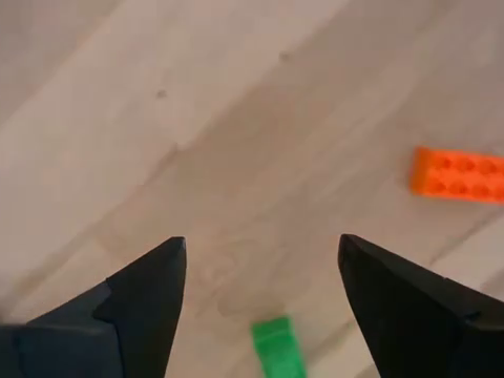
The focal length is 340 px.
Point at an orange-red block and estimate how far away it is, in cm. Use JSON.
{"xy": [457, 174], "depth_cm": 22.6}
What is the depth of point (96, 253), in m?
0.244
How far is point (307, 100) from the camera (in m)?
0.228
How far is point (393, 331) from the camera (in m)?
0.075
